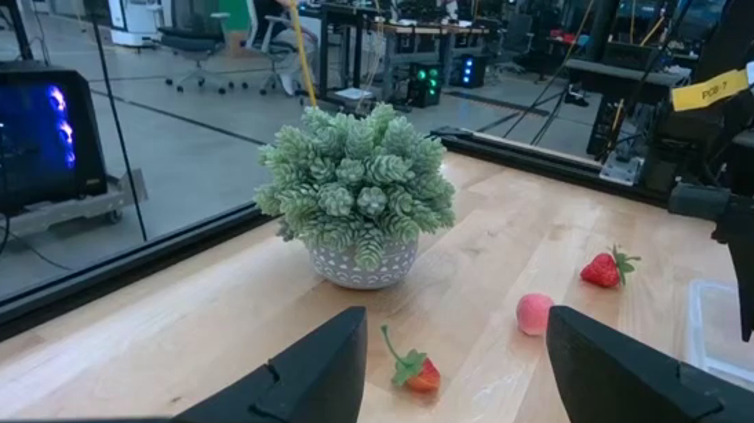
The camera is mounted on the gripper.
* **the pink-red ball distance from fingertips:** 24.8 centimetres
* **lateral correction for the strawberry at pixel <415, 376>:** Left 1.4 centimetres
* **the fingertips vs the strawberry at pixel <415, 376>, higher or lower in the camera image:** Higher
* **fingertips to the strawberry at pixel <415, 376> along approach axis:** 13.8 centimetres
